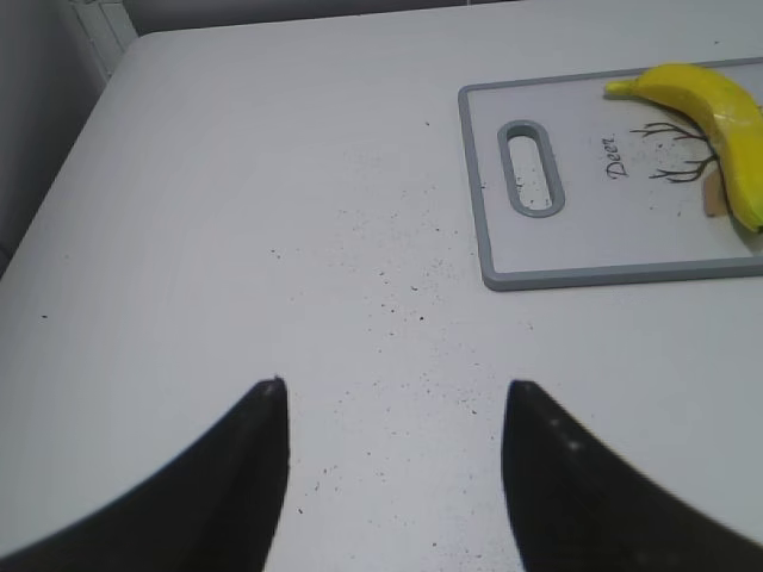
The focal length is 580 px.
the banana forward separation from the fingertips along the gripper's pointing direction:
0.349 m
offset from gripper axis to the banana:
right by 0.242 m and up by 0.032 m
